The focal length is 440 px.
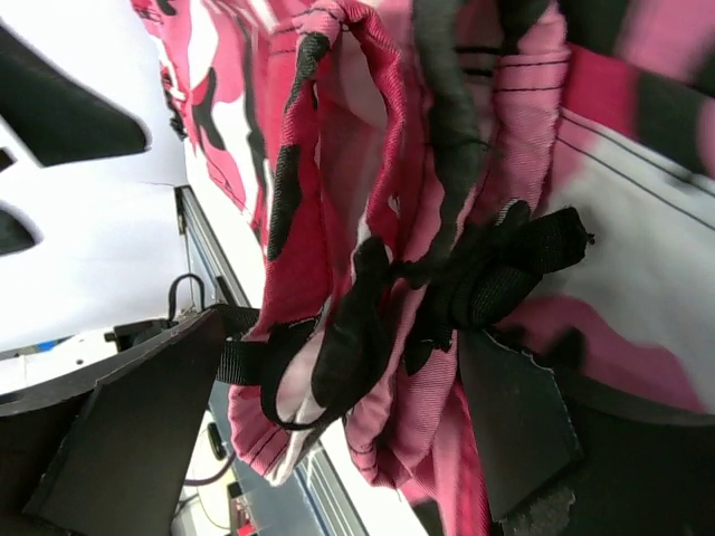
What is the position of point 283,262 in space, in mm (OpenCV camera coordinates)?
(-22, -3, 127)

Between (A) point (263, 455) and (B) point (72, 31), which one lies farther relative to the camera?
(B) point (72, 31)

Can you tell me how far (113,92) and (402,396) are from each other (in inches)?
25.34

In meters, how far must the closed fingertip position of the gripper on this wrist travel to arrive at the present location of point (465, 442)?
0.061

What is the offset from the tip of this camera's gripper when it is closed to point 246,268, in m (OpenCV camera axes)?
(-0.119, -0.023, 0.342)

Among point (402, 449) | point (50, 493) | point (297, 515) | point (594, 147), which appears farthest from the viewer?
point (297, 515)

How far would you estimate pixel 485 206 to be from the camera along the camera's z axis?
12.1 cm

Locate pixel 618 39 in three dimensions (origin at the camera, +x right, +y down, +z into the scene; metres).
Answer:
(0.056, -0.051, 0.093)

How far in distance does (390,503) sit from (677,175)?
0.274 metres

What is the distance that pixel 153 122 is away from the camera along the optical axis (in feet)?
2.143

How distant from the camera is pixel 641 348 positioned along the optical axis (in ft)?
0.324

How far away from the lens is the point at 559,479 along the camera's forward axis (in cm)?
7.8

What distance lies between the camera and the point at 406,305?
0.126m

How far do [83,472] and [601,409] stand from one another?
8.8cm

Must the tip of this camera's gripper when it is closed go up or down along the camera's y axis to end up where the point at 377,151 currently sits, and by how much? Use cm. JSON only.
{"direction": "up", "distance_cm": 5.1}

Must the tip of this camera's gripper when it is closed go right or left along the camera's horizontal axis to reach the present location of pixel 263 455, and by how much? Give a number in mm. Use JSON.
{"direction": "left", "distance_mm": 29}

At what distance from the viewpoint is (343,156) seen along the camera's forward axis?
12.6 cm

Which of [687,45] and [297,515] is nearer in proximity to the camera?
[687,45]

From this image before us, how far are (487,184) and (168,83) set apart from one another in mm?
481

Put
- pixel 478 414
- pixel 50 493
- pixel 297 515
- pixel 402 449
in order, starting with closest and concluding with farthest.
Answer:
pixel 50 493 < pixel 478 414 < pixel 402 449 < pixel 297 515

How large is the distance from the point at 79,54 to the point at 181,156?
19.5 centimetres

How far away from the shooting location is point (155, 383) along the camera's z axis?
99 millimetres

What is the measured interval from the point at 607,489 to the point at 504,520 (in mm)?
49

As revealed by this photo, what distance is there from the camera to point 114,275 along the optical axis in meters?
0.782

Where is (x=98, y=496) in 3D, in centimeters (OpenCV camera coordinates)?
(-4.7, 4.0, 7.8)

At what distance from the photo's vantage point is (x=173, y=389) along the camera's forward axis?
10.9 cm
